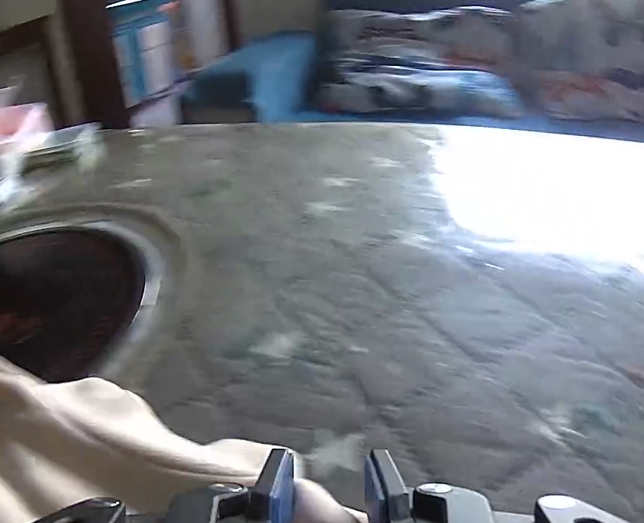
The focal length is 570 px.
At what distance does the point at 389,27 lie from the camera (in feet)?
5.636

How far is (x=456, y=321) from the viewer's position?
0.261 meters

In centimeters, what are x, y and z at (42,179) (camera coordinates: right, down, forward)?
(-27.1, -8.6, 49.9)

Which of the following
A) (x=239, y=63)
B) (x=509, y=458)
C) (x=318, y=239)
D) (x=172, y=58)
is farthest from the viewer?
(x=172, y=58)

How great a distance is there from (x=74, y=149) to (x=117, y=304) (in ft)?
0.999

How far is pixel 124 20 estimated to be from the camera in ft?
9.362

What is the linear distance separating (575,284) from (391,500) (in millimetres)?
221

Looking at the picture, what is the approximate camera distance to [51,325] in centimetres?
29.5

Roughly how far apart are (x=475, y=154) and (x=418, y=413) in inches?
11.24

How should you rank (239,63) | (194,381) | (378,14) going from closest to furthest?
(194,381)
(239,63)
(378,14)

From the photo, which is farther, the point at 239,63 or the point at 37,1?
the point at 37,1

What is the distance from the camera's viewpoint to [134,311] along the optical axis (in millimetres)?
294

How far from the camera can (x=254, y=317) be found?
27.8 centimetres

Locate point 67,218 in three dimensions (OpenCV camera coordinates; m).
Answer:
(-0.200, -0.037, 0.414)

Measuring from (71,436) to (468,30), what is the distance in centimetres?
178.7

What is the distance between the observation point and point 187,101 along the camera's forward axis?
4.477 ft

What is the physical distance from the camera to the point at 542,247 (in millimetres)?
313

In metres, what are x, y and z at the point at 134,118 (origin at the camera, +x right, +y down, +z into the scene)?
(-1.071, -0.845, 3.061)

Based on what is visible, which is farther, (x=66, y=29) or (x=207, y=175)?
(x=66, y=29)

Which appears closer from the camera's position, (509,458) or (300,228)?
(509,458)

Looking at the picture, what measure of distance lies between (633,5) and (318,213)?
1684 mm

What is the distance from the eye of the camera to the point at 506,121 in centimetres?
151.5

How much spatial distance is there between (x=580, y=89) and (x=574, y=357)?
1620 millimetres
